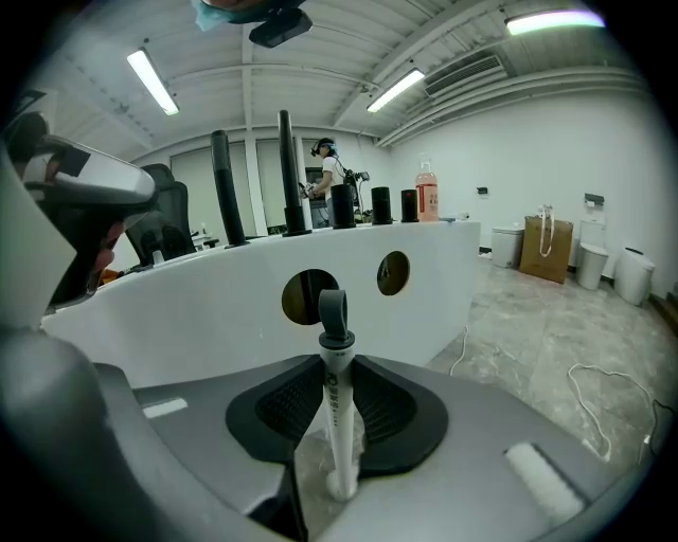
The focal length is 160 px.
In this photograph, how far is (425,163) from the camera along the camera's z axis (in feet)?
1.183

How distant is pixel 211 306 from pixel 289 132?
12.31 inches

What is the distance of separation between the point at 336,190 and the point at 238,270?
8.21 inches

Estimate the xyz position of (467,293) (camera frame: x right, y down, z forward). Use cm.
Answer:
(57.0, 8.9, 59.9)

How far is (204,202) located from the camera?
88.79 inches

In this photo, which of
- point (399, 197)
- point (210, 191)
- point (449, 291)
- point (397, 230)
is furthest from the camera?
point (399, 197)

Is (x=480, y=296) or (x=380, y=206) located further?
(x=480, y=296)

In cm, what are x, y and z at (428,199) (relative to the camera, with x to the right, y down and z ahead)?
(23.7, -19.9, 37.3)

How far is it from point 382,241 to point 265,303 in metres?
0.243

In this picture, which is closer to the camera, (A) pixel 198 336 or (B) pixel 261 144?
(A) pixel 198 336

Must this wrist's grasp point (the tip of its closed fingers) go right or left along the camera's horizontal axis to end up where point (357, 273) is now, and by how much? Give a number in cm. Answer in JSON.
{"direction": "right", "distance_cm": 4.0}

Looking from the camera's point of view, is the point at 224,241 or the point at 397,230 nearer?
the point at 397,230

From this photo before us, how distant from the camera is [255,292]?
8.84 inches

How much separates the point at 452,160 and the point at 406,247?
3203 millimetres

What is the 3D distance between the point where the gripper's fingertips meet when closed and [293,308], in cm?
18.3

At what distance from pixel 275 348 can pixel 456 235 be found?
58.2cm

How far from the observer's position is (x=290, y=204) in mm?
246

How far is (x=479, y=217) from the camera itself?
2045mm

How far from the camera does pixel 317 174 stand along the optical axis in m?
3.013

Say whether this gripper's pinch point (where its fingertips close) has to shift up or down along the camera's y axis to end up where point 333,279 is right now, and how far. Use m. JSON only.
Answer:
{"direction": "up", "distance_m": 0.042}

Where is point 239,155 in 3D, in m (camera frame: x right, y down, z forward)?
(-1.864, -2.218, 2.276)

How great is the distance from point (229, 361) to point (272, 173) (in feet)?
11.179

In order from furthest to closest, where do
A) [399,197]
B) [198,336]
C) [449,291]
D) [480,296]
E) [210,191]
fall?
[399,197]
[210,191]
[480,296]
[449,291]
[198,336]

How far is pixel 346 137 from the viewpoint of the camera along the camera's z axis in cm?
286.2

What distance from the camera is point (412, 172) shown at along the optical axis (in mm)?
2923

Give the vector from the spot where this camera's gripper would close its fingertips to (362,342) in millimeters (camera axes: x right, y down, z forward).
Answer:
(60, 106, 243)

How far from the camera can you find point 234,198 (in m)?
0.208
